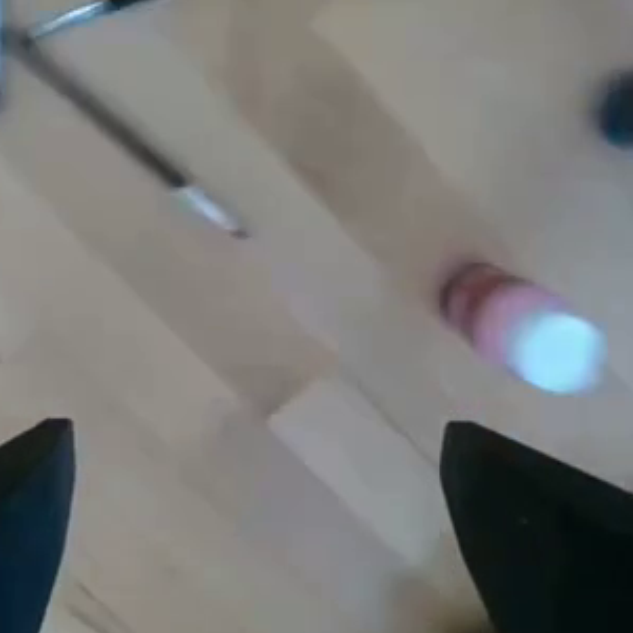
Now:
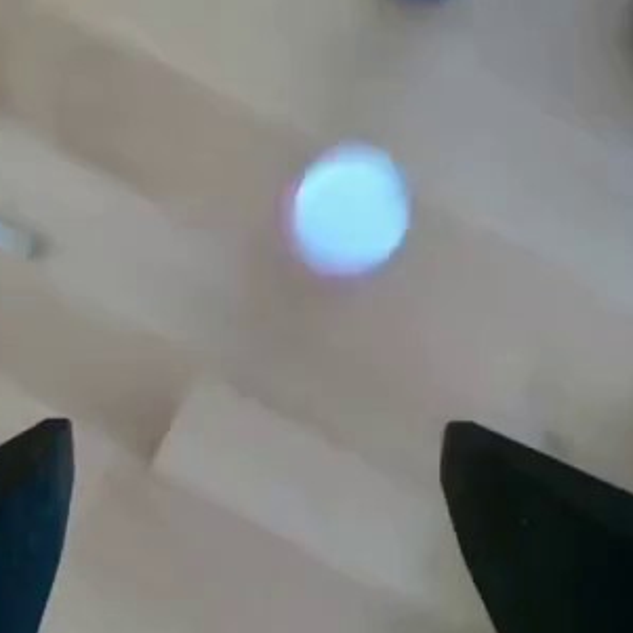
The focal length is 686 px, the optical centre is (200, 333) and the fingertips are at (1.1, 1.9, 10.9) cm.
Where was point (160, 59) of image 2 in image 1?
[392, 114]
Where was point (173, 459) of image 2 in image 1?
[284, 424]
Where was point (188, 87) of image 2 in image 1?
[405, 145]
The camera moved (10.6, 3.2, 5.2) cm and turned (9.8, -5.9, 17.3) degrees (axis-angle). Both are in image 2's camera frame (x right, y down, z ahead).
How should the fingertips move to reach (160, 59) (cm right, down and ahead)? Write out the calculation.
Match in image 1: (392, 114)
Lens distortion: small
Corrected for the turn = (392, 114) rotated by (-9.8, 5.9, -17.3) degrees = (403, 176)
Parallax in x = 403 − 160 = 243 px
Pixels from centre = 403 − 200 = 203 px
Depth = (focal length × move right − pixels from centre × move ahead) / parallax = (686 × 10.6 − 203 × 5.2) / 243 = (7271.6 − 1055.6) / 243 = 6216 / 243 = 25.6 cm
Right of the camera = (x − centre x) × depth / focal length = (160 − 200) × 25.6 / 686 = -1.5 cm
Down from the camera = (y − centre y) × depth / focal length = (59 − 333) × 25.6 / 686 = -10.2 cm
From the fingertips = (right, down, depth) − fingertips = (-1.5, -10.2, 25.6) − (1.1, 1.9, 10.9) = (-2.6, -12.1, 14.7) cm
Between the fingers? no
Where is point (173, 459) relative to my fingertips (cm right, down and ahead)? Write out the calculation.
Match in image 1: (284, 424)
Lens distortion: small
Corrected for the turn = (284, 424) rotated by (-9.8, 5.9, -17.3) degrees = (403, 506)
Parallax in x = 403 − 173 = 230 px
Pixels from centre = 403 − 200 = 203 px
Depth = (focal length × move right − pixels from centre × move ahead) / parallax = (686 × 10.6 − 203 × 5.2) / 230 = (7271.6 − 1055.6) / 230 = 6216 / 230 = 27.0 cm
Right of the camera = (x − centre x) × depth / focal length = (173 − 200) × 27.0 / 686 = -1.1 cm
Down from the camera = (y − centre y) × depth / focal length = (459 − 333) × 27.0 / 686 = 5.0 cm
From the fingertips = (right, down, depth) − fingertips = (-1.1, 5.0, 27.0) − (1.1, 1.9, 10.9) = (-2.2, 3.1, 16.1) cm
Between the fingers? no
